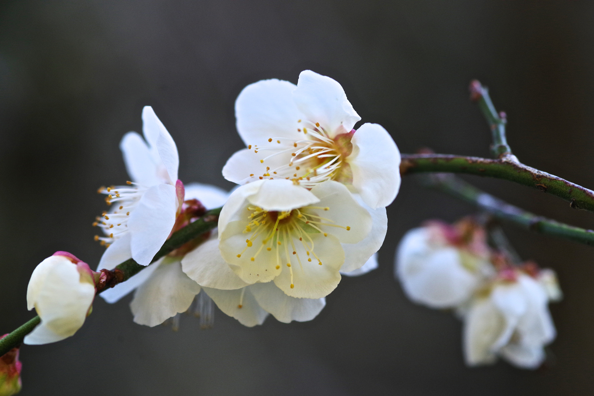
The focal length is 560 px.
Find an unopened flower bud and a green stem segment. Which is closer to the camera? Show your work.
Unopened flower bud: pixel (59, 297), depth: about 6.6 cm
Green stem segment: pixel (491, 118), depth: about 9.1 cm
Comparison: 6.6 < 9.1
Closer: unopened flower bud
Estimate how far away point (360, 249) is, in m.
0.08
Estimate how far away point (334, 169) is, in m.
0.08
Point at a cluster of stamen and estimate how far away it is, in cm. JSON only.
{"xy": [284, 234], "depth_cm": 8.0}
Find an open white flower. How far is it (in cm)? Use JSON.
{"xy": [312, 139], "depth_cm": 8.6}
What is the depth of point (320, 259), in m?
0.08
